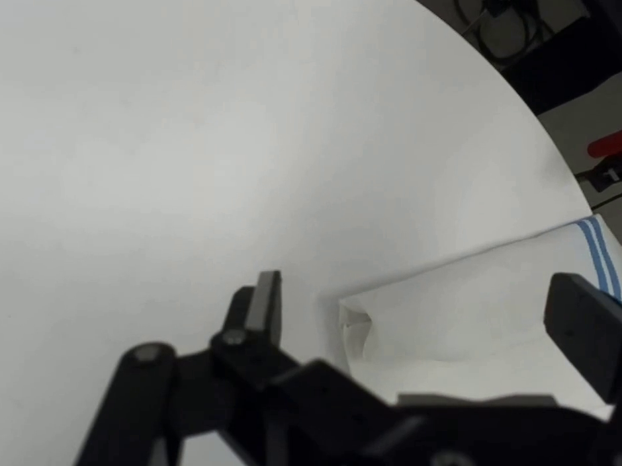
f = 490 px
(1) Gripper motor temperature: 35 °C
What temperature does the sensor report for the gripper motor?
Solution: 35 °C
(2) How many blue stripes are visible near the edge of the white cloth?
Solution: Two blue stripes are visible.
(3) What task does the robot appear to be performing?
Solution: The robot appears to be handling or folding a white cloth.
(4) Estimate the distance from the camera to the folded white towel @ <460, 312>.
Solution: 42.8 cm.
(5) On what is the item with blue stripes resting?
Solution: On a white table
